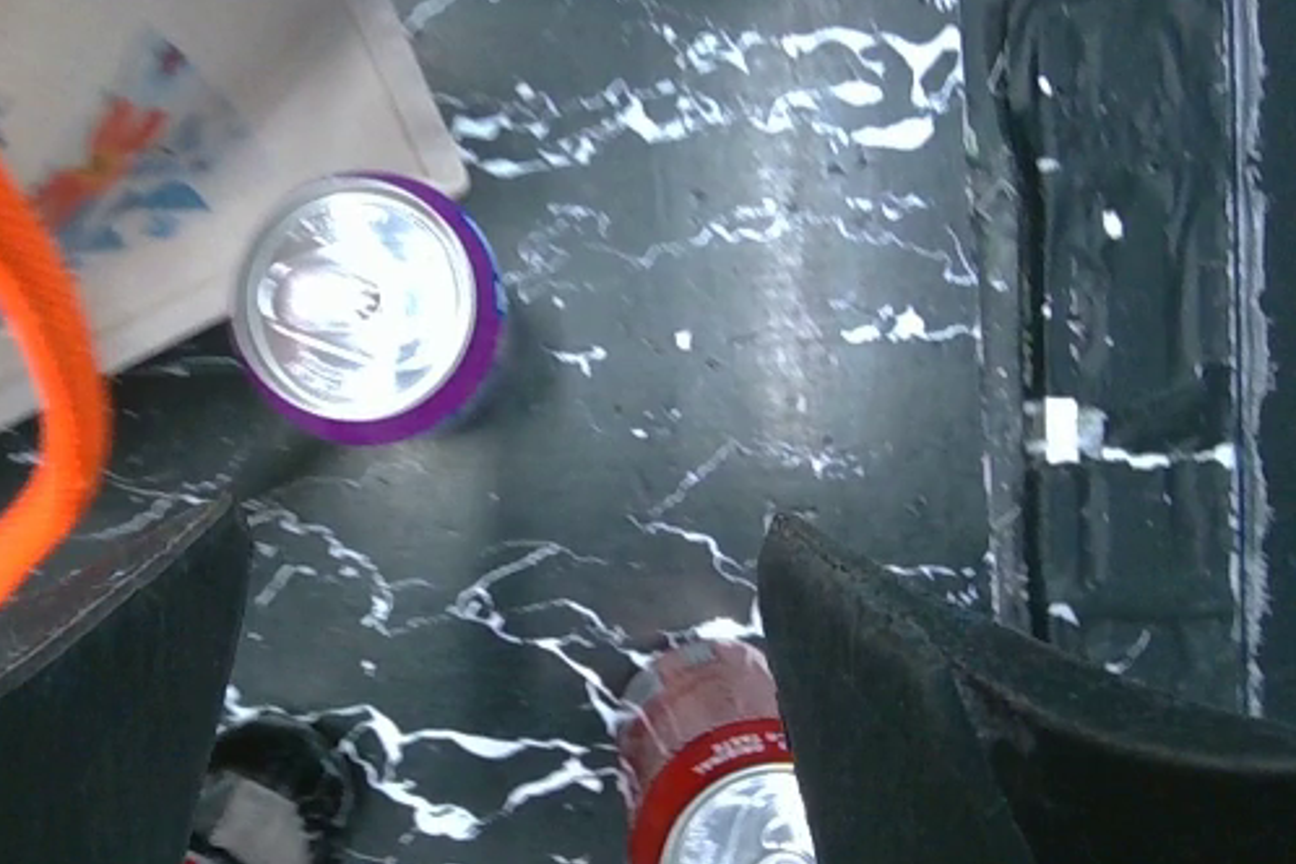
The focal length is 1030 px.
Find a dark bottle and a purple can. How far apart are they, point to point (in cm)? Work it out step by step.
Dark bottle: at (256, 841), depth ~ 25.9 cm
Purple can: at (365, 303), depth ~ 23.0 cm
Difference across the image ~ 13.8 cm
Depth difference = 25.9 - 23.0 = 2.9 cm
Total distance = sqrt(difference across the image**2 + depth difference**2) = sqrt(13.8**2 + 2.9**2) = 14.1 cm
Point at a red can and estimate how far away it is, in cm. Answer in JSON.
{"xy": [737, 841], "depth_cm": 22.1}
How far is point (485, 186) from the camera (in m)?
0.343
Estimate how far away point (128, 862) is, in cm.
10.5
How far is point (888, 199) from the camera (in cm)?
33.7
